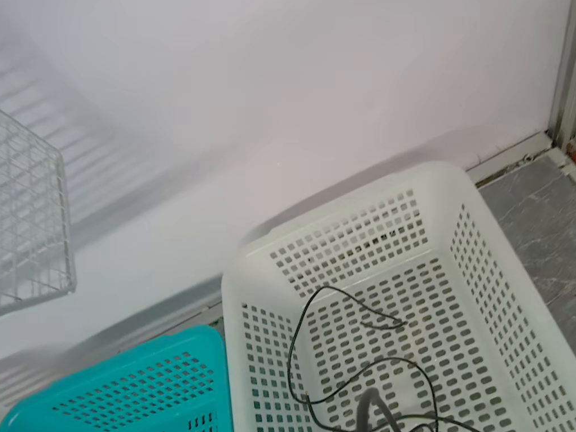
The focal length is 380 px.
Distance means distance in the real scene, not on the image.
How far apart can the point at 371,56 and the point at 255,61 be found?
0.102 metres

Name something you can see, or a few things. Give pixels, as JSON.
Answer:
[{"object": "black cable", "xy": [374, 397]}]

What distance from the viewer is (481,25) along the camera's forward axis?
34.0 centimetres

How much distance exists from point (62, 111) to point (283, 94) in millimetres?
167

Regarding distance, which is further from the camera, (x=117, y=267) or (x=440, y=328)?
(x=117, y=267)

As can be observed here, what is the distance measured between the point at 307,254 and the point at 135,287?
0.717ft

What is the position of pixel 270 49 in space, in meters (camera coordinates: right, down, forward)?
(-0.010, -0.123, 0.323)

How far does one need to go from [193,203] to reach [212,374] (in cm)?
17.3

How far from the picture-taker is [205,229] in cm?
45.0

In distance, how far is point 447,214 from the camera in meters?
0.372

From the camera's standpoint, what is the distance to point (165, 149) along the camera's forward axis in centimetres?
37.0

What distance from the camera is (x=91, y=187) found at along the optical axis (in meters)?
0.383

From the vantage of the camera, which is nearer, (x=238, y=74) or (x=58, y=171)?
(x=58, y=171)

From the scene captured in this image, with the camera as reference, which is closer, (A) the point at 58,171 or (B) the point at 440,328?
(A) the point at 58,171

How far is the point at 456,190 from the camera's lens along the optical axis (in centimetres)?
34.4

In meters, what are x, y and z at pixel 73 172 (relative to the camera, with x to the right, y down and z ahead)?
(-0.178, -0.033, 0.371)

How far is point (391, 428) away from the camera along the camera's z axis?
34.7 cm

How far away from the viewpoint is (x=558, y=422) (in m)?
0.246
